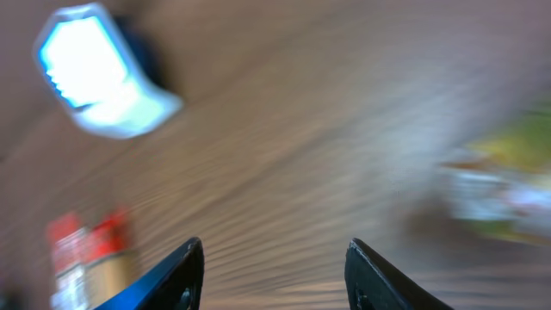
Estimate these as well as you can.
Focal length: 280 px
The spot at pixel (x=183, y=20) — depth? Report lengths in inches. 13.2 in
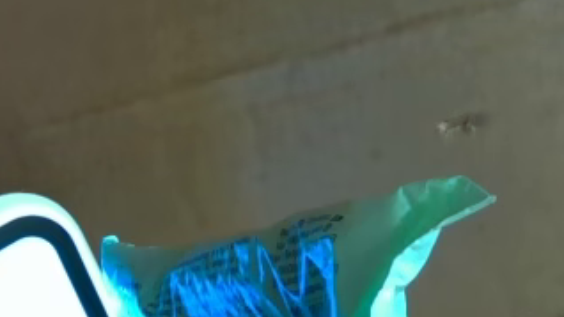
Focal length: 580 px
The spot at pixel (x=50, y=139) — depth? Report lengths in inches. 10.5 in
